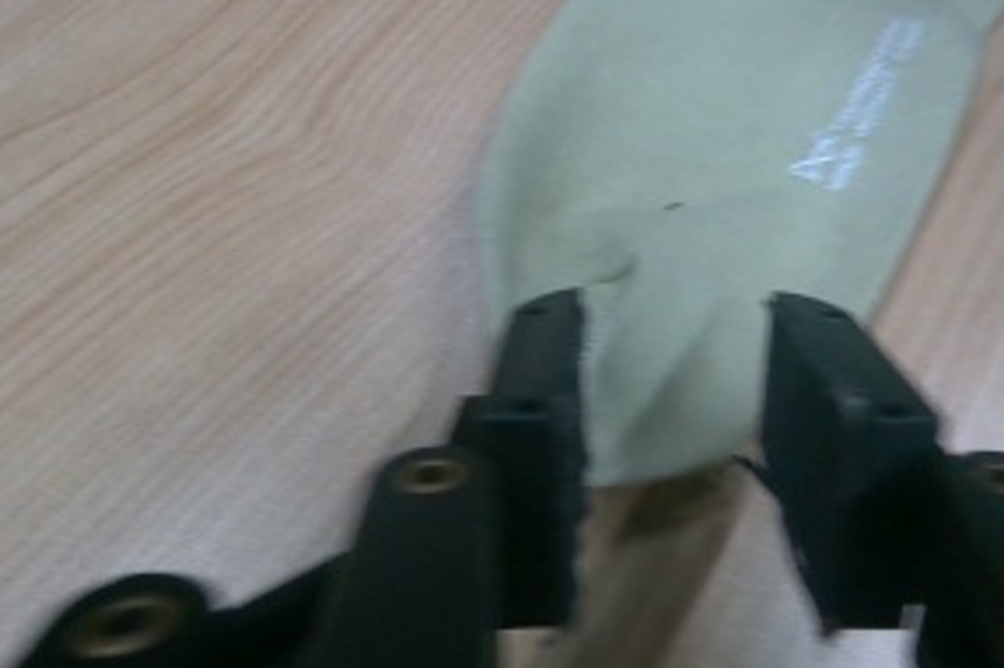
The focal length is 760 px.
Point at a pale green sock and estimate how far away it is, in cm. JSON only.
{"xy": [736, 103], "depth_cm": 14.9}
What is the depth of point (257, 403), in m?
0.118
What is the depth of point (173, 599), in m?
0.060
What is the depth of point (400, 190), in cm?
13.7
